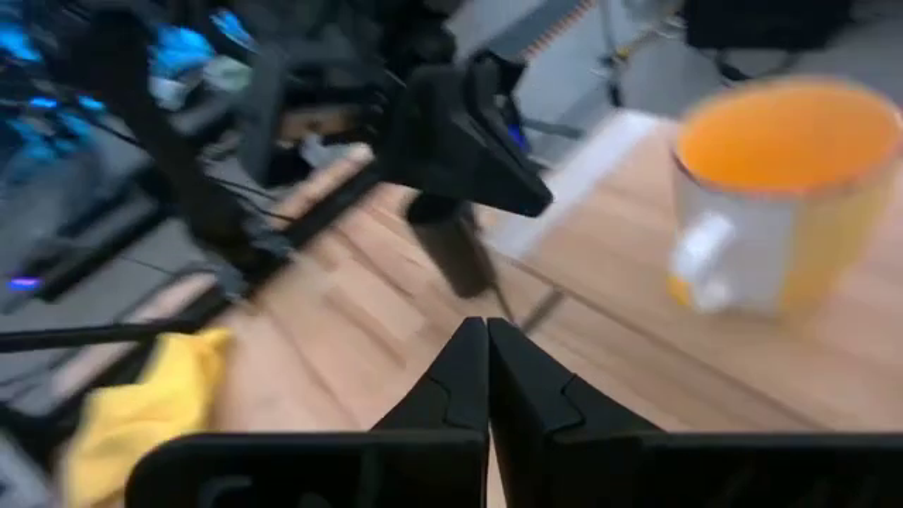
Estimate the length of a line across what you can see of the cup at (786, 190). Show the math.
Physical size ~ 12.3 cm
Edges: (782, 313), (790, 78)
Size in pixels = sqrt((790 - 782)**2 + (313 - 78)**2) = 235 px
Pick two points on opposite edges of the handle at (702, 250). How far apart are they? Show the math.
Physical size ~ 4.8 cm
Edges: (701, 311), (704, 213)
Size in pixels = sqrt((704 - 701)**2 + (311 - 213)**2) = 98 px
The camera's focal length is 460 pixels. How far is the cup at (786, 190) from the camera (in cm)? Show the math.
Depth = focal length * physical size / size in pixels = 460 * 12.3 / 235 = 24.1 cm
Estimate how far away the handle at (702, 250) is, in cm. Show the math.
Depth = focal length * physical size / size in pixels = 460 * 4.8 / 98 = 22.5 cm
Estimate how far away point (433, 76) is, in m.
0.20
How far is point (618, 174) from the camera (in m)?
0.38
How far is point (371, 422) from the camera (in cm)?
48.4
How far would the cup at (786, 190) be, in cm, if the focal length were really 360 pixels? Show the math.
Depth = focal length * physical size / size in pixels = 360 * 12.3 / 235 = 18.8 cm
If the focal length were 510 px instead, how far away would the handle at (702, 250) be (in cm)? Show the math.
Depth = focal length * physical size / size in pixels = 510 * 4.8 / 98 = 25.0 cm
